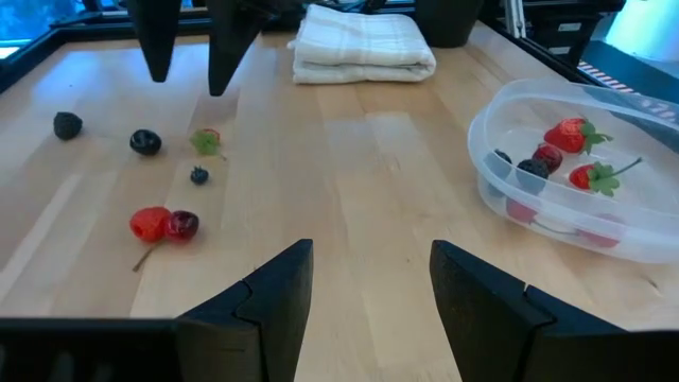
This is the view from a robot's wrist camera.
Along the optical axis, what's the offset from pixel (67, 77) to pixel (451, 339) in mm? -351
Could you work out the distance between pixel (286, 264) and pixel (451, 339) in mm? 48
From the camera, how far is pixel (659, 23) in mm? 2351
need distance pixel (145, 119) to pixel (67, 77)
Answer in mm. 179
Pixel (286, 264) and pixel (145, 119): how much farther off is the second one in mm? 281
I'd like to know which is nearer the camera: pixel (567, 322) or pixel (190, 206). pixel (567, 322)
